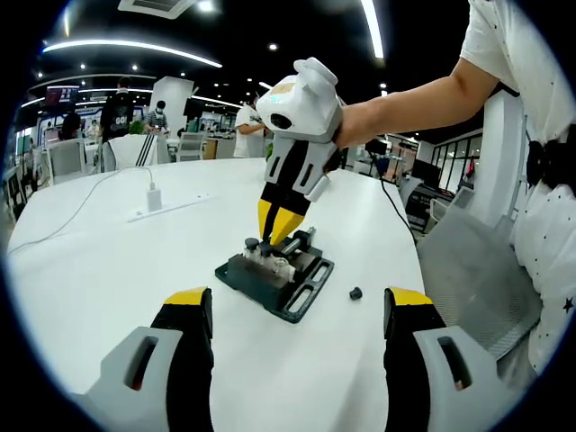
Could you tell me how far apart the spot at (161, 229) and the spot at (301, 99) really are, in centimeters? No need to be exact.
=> approx. 36 cm
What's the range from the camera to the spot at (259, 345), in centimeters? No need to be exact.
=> approx. 16 cm
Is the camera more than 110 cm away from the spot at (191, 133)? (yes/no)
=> yes
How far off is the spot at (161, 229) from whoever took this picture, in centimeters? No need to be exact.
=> approx. 32 cm
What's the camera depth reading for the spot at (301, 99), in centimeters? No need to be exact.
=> approx. 15 cm
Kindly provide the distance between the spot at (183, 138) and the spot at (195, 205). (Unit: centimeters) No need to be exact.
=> approx. 295 cm
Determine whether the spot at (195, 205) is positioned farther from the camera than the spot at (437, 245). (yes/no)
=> yes
